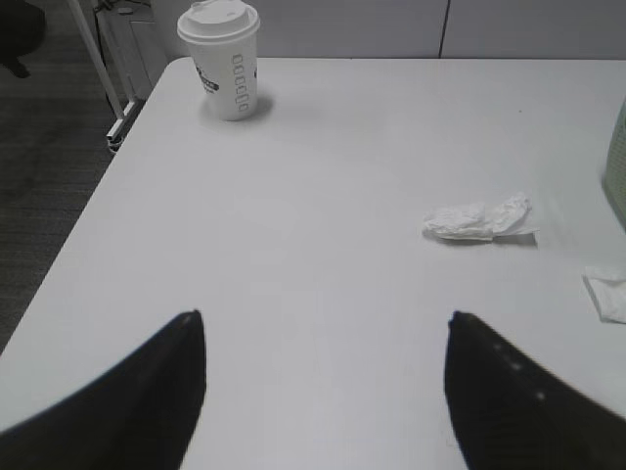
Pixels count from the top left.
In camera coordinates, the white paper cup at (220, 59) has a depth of 20.4 inches.
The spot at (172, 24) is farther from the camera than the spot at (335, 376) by 11.7 inches.
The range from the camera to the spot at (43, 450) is 2.5 inches.
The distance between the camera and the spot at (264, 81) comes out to 25.5 inches.
